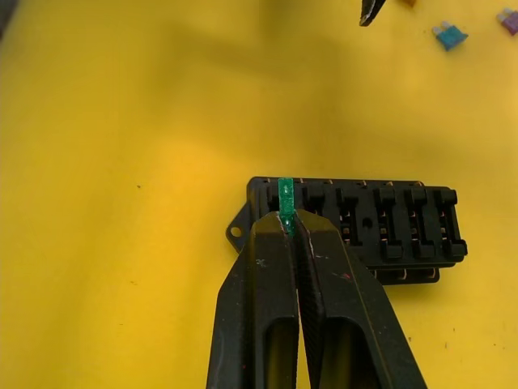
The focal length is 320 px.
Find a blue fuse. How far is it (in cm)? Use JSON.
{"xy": [450, 35], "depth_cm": 20.5}
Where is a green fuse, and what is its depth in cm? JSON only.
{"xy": [284, 195], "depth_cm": 9.9}
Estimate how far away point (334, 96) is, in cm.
17.4
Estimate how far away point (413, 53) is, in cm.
19.5
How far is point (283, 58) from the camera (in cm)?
17.5
